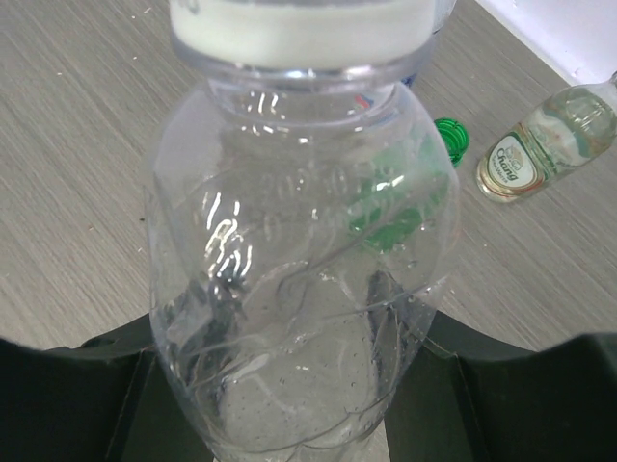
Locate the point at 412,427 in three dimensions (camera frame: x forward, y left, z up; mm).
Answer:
(84, -23, -44)

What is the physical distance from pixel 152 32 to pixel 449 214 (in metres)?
0.372

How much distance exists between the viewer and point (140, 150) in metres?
0.357

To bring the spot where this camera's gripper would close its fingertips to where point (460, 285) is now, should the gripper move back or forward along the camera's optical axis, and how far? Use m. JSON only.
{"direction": "forward", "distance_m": 0.214}

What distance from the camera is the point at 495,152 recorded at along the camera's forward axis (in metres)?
0.367

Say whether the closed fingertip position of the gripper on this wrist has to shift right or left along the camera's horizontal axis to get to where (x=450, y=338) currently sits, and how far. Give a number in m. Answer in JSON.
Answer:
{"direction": "right", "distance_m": 0.032}

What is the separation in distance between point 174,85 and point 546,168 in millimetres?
364

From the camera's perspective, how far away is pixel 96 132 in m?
0.355

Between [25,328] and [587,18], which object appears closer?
[25,328]

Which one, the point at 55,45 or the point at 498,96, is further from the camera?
the point at 498,96

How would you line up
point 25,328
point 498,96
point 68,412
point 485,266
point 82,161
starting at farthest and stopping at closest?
point 498,96 > point 485,266 > point 82,161 > point 25,328 > point 68,412

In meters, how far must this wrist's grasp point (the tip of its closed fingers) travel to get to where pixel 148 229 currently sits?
0.232

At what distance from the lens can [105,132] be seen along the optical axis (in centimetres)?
35.7

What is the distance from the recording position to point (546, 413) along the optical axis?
1.64 inches

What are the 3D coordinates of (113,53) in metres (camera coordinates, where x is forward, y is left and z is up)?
(0.387, 0.204, 0.184)

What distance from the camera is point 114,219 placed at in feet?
1.087

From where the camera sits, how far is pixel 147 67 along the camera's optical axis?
0.388 m

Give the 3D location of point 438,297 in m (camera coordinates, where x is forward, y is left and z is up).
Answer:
(0.356, -0.121, -0.064)

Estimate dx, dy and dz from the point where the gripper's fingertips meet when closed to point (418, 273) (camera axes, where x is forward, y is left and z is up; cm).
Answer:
(22.1, -11.0, -2.4)

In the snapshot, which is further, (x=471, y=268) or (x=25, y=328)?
(x=471, y=268)

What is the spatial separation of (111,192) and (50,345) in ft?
0.441

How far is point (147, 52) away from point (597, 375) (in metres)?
0.457

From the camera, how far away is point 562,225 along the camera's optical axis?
0.406 m

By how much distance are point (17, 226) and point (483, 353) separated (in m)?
0.375

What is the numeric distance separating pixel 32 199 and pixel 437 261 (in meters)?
0.375

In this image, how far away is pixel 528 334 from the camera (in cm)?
35.9

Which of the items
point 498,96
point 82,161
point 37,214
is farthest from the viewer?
point 498,96
